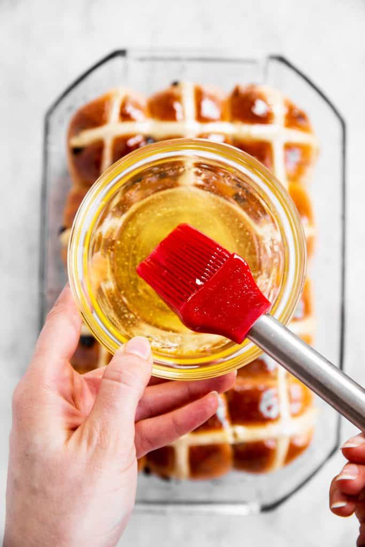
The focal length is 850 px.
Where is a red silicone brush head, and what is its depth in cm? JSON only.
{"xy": [204, 283], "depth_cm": 43.7}
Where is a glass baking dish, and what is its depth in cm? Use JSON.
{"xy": [321, 266], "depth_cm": 63.9}
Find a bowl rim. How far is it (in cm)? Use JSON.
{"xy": [138, 166], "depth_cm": 48.7}
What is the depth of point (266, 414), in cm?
59.7
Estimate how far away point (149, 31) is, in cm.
65.7
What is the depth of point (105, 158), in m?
0.593
